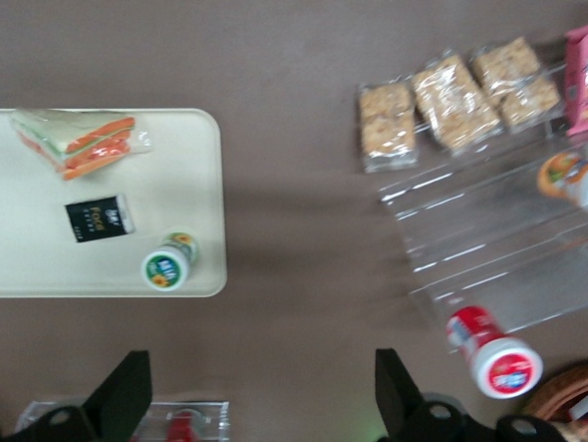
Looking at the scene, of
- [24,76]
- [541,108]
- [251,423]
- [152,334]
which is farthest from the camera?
[251,423]

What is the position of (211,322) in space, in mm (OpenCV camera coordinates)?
(-126, 155, 584)

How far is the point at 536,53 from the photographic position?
0.492 metres

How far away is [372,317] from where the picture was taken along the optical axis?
0.589m

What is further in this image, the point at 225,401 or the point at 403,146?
the point at 225,401

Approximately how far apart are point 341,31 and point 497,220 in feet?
1.113

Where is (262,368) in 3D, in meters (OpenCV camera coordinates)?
(-0.050, 0.235, 0.608)

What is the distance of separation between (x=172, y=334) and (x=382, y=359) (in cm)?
52.4

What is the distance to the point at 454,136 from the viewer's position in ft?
1.548

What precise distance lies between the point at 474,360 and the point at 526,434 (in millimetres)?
304

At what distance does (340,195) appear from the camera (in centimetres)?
53.6

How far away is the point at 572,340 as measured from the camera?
0.609 metres

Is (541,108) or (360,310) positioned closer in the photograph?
(541,108)

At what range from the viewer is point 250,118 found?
50.6 cm

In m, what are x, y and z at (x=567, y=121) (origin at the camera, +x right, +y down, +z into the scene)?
(0.357, -0.130, 0.500)

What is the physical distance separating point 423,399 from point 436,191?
1.542 feet

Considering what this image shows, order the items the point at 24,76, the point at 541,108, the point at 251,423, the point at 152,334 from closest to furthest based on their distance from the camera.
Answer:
the point at 541,108 → the point at 24,76 → the point at 152,334 → the point at 251,423

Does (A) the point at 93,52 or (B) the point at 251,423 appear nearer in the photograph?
(A) the point at 93,52

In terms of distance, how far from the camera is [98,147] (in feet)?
1.481

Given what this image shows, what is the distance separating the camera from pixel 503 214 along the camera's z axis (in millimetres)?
548

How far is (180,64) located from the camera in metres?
0.485

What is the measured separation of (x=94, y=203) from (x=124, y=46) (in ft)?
0.668

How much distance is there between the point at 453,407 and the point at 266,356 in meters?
0.539
